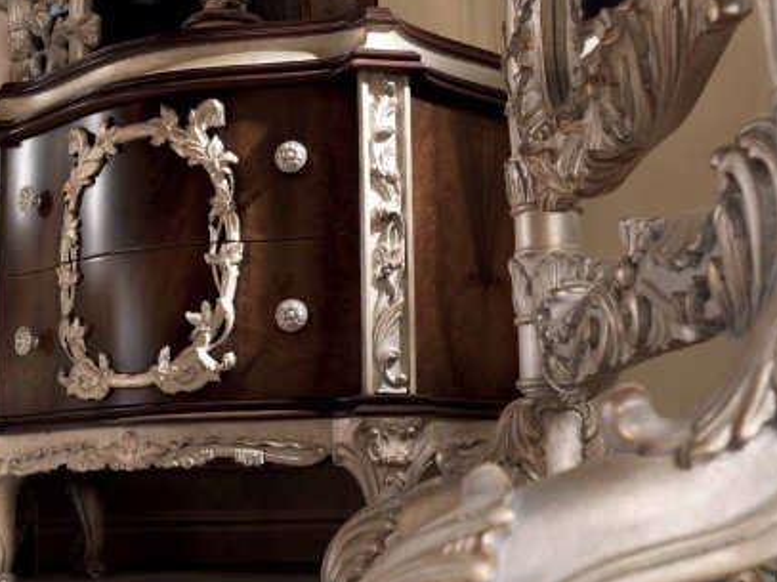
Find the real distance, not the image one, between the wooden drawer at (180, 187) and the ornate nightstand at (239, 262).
0.14 m
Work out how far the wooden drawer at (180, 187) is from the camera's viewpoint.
2.76 m
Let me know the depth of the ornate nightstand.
2.70 m
